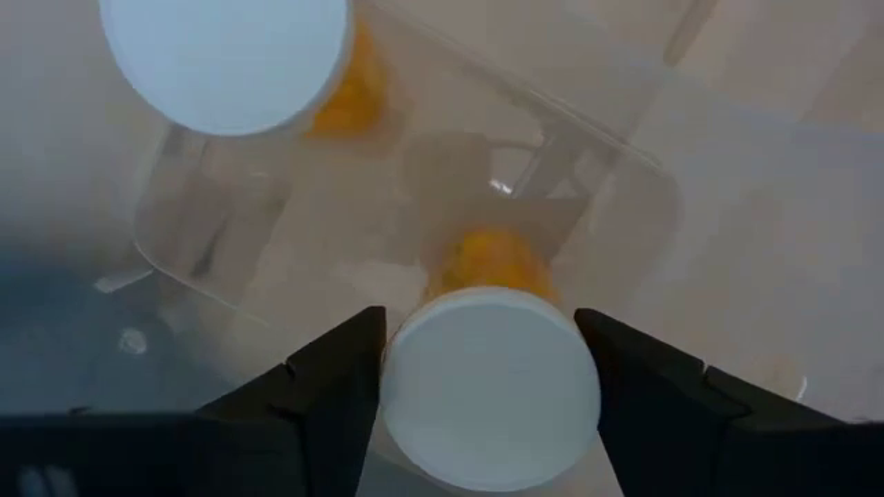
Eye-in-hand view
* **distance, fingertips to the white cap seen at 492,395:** 3.0 centimetres
